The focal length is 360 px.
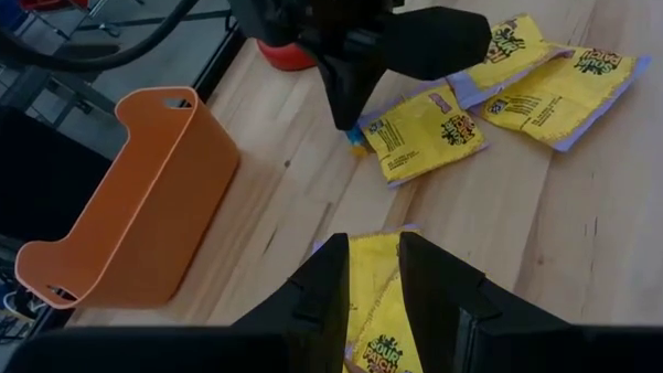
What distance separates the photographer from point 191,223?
32.1cm

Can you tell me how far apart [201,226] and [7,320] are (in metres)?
2.335

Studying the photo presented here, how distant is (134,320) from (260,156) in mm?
195

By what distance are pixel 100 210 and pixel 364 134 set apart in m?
0.286

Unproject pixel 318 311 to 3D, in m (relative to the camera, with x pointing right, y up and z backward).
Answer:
(-0.002, -0.021, -0.061)

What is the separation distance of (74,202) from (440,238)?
7.904 ft

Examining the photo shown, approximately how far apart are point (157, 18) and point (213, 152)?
321.0 centimetres

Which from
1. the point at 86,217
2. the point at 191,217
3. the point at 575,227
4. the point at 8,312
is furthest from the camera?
the point at 8,312

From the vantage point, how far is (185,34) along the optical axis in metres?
2.588

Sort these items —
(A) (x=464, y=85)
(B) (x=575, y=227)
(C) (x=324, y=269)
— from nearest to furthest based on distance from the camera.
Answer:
(C) (x=324, y=269) → (B) (x=575, y=227) → (A) (x=464, y=85)

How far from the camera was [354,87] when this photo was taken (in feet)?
0.866

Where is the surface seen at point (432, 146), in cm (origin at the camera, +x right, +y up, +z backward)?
(7.6, 3.0, -26.4)

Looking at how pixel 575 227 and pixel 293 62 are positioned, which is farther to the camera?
pixel 293 62

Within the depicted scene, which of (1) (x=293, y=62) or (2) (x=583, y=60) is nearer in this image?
(2) (x=583, y=60)

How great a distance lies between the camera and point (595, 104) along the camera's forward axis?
22.0 centimetres

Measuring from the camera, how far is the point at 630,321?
0.175 m

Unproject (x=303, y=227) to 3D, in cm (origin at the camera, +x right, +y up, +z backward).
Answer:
(-2.2, -3.4, -29.4)

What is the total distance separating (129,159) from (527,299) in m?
0.392

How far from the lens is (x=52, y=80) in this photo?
224.0 centimetres

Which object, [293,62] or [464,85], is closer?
[464,85]

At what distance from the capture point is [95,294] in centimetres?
25.7

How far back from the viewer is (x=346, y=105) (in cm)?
27.5

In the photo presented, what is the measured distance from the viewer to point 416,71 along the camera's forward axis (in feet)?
0.652
